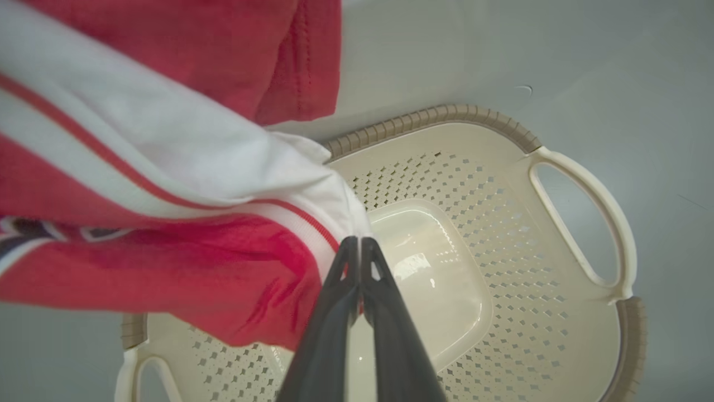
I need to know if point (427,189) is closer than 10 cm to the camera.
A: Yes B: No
B
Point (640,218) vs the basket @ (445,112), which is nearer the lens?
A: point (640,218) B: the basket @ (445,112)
B
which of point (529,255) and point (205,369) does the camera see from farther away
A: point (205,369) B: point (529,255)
B
